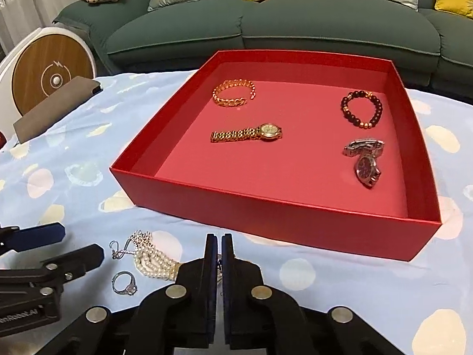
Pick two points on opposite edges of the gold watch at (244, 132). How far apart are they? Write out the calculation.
Real span ≈ 7.4 cm
Edges: (212, 134), (282, 131)
Span in the image = √((282 − 212)² + (134 − 131)²) = 70 px
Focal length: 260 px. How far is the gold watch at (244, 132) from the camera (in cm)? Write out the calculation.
Depth = focal length × real span / span in the image = 260 × 7.4 / 70 = 27.5 cm
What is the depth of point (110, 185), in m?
0.259
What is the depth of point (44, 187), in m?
0.280
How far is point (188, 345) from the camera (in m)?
0.065
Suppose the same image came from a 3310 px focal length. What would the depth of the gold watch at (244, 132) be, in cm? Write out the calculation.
Depth = focal length × real span / span in the image = 3310 × 7.4 / 70 = 349.9 cm
